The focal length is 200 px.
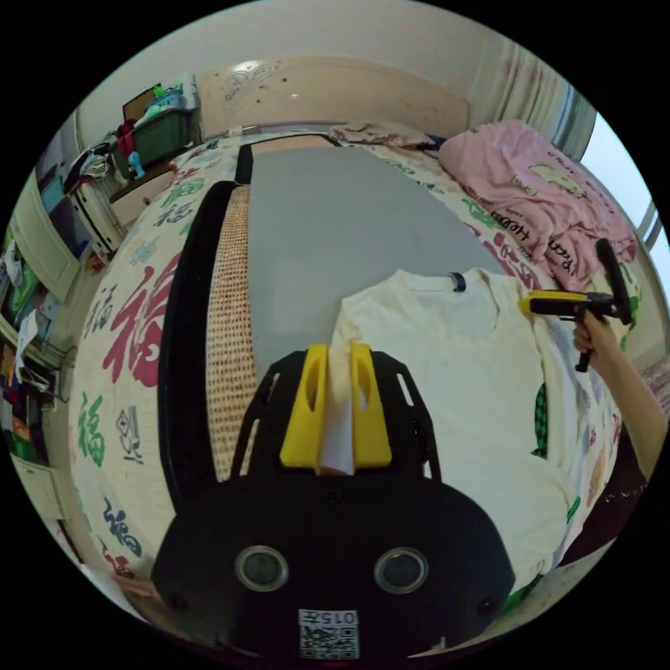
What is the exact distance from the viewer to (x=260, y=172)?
48.1 cm

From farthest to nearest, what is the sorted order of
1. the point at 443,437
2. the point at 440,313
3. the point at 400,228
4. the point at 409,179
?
the point at 409,179
the point at 400,228
the point at 440,313
the point at 443,437

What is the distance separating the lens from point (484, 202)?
21.29 inches

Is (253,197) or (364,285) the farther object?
(253,197)

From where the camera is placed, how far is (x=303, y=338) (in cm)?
24.2

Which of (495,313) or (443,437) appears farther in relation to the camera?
(495,313)

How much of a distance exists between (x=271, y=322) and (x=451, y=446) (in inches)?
10.87

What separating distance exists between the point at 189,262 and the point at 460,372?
46.0cm

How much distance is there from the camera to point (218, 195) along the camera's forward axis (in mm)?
375

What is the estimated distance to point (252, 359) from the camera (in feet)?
0.742

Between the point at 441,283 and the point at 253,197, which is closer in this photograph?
the point at 441,283

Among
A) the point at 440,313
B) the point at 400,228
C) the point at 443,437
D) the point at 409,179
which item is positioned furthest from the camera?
the point at 409,179

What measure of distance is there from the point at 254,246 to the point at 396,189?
0.461 metres

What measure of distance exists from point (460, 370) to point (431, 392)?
6.1cm

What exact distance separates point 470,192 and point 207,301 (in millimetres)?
1022

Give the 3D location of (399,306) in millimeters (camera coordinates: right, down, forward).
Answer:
(87, -49, 265)

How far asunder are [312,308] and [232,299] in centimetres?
12.1

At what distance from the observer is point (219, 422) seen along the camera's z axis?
189 mm

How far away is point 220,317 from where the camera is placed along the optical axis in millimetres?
244

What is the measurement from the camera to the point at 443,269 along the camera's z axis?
324 mm

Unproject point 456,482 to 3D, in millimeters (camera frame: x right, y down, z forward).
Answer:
(145, 172, 177)

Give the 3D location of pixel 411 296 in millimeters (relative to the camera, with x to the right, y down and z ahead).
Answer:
(109, -66, 275)

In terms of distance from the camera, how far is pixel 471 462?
18.8cm
